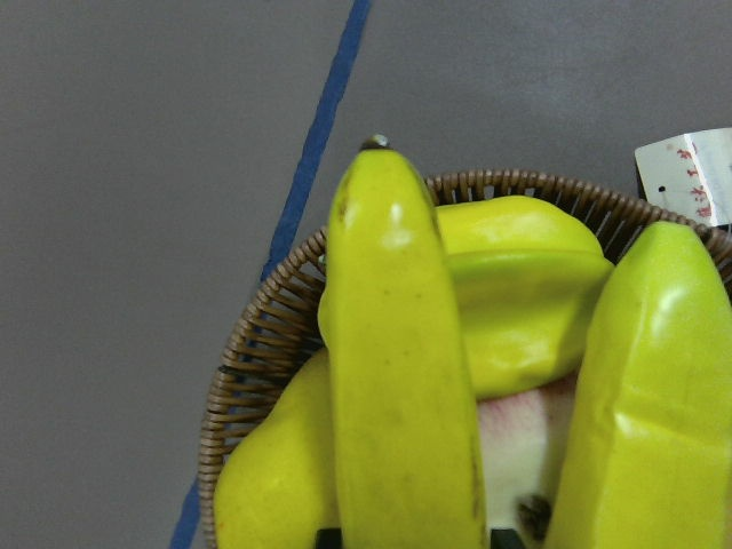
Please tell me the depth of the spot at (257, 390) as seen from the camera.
219 mm
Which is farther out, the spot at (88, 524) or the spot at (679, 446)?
the spot at (88, 524)
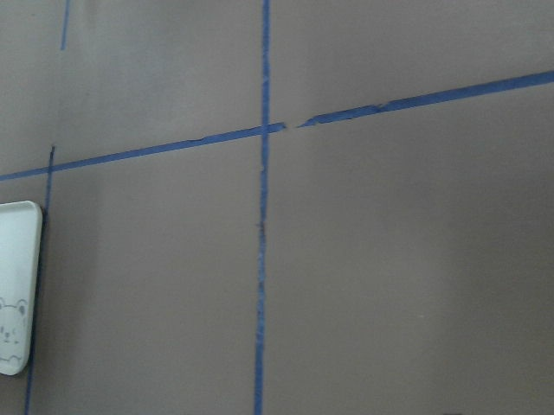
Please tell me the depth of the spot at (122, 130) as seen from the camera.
574 mm
